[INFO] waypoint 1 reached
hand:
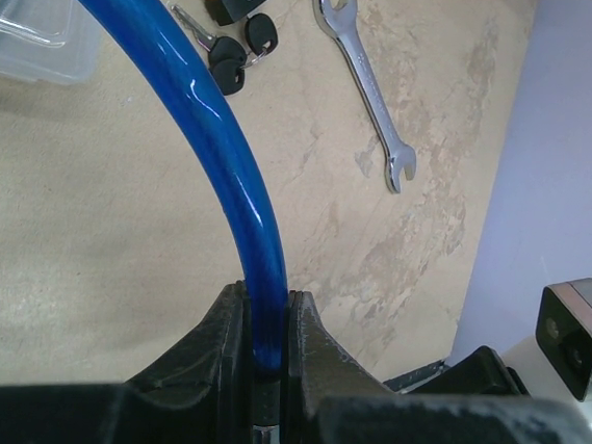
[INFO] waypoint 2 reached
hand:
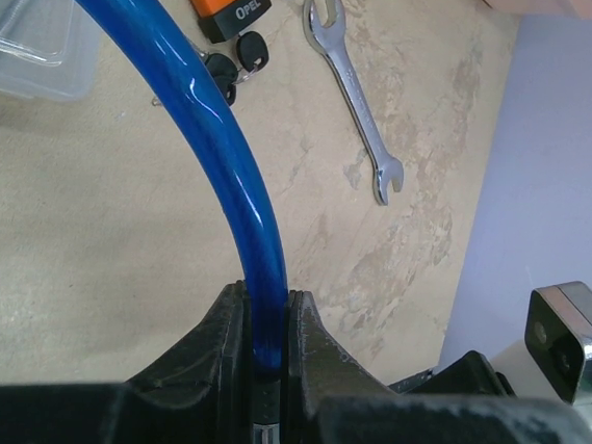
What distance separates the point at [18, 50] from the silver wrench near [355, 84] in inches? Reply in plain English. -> The distance is about 10.8 inches.
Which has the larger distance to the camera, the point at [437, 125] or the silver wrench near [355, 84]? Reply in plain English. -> The more distant is the point at [437, 125].
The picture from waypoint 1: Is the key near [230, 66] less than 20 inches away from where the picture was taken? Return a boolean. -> true
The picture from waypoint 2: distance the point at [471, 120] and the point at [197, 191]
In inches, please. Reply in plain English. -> My estimate is 17.9 inches.
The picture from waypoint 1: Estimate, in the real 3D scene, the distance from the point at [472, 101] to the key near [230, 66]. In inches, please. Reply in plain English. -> It's about 15.6 inches.
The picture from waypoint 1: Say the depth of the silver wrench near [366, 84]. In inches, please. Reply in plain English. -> About 15.0 inches.
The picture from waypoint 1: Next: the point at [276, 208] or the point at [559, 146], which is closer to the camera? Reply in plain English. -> the point at [276, 208]
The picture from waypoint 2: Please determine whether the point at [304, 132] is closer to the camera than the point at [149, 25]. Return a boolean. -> false
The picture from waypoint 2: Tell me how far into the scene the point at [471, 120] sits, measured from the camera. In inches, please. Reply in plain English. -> About 23.9 inches.
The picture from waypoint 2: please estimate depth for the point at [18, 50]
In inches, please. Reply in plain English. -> Looks like 6.5 inches.
